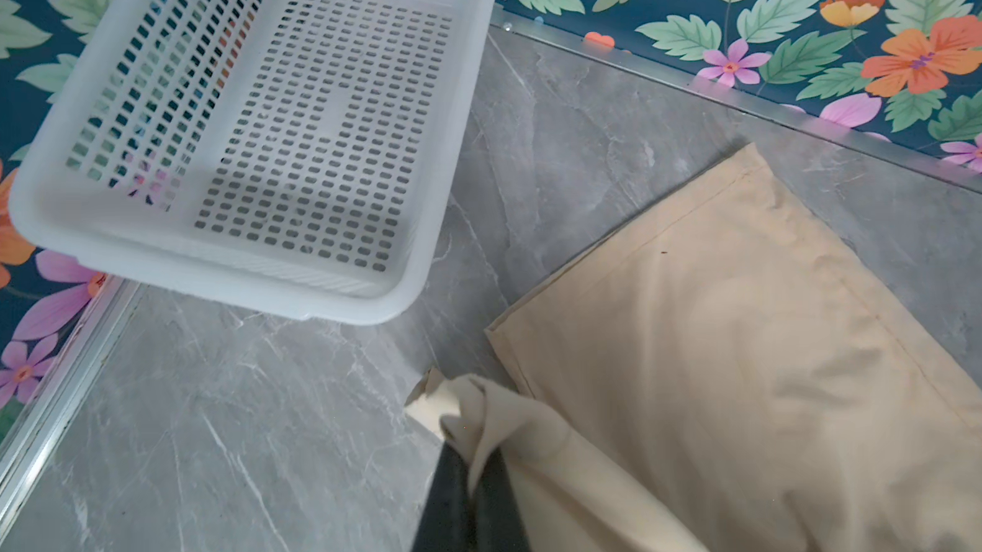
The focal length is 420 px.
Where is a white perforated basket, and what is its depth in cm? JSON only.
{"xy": [239, 165], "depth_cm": 37.5}
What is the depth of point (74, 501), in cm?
30.0
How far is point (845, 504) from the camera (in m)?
0.311
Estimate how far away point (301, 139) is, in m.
0.380
